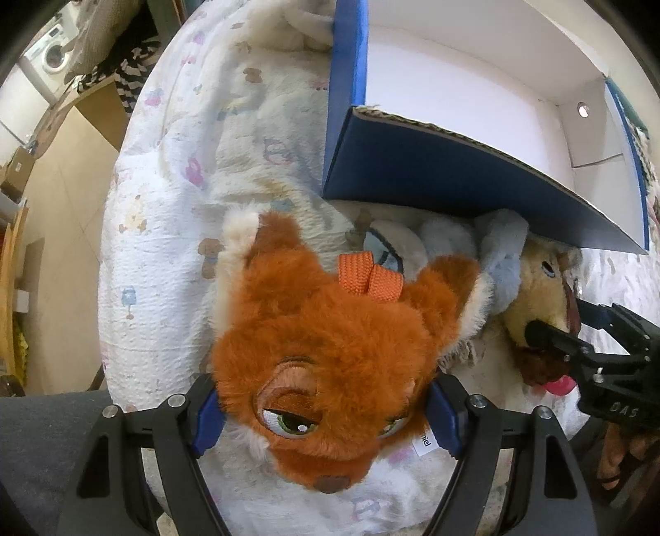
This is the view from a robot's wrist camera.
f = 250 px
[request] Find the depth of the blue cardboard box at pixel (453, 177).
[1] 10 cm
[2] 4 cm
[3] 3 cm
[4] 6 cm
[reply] [1] 10 cm
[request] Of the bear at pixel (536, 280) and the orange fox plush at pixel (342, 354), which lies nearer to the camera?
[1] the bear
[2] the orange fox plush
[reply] [2] the orange fox plush
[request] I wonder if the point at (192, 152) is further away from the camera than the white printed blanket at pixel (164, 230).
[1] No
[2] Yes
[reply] [2] Yes
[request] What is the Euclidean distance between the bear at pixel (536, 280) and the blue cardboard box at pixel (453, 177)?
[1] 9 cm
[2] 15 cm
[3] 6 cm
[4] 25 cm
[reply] [1] 9 cm
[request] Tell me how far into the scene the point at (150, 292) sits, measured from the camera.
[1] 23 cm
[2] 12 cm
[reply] [2] 12 cm
